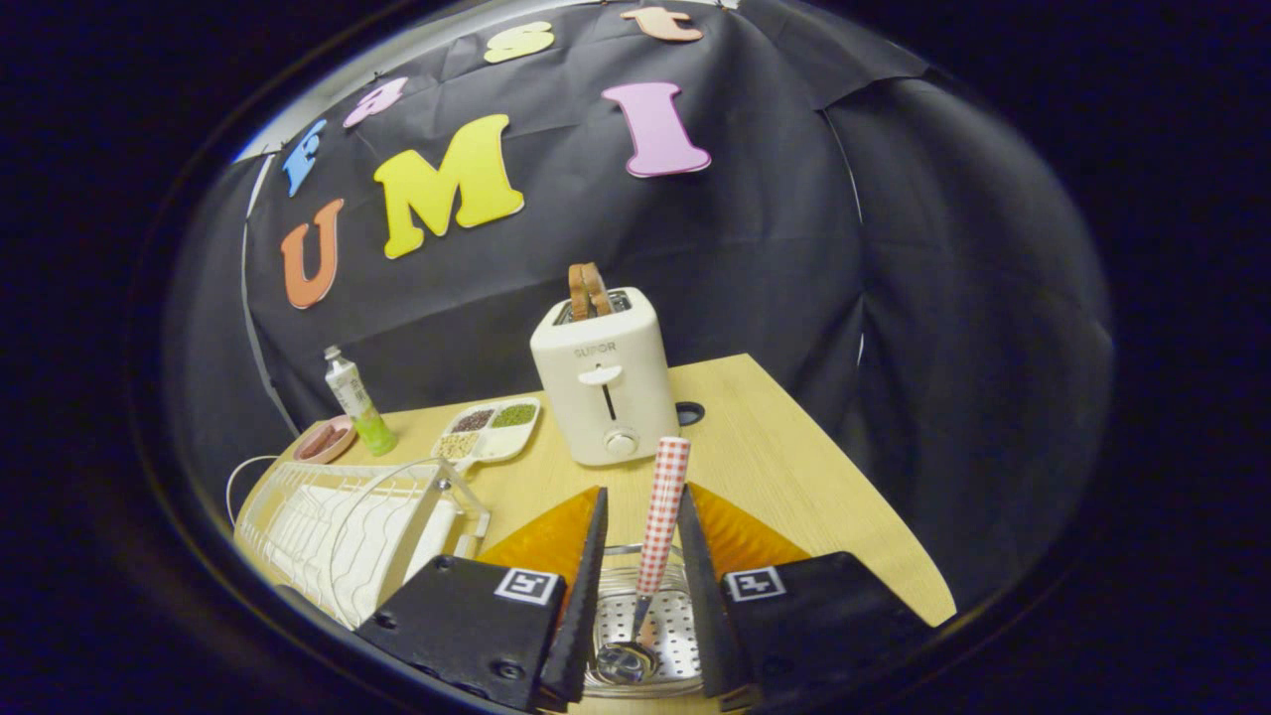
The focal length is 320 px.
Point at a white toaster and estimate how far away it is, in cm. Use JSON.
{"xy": [598, 354], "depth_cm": 24.8}
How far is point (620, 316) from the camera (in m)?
0.265
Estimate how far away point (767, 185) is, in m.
0.484
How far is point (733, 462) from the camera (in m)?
0.280
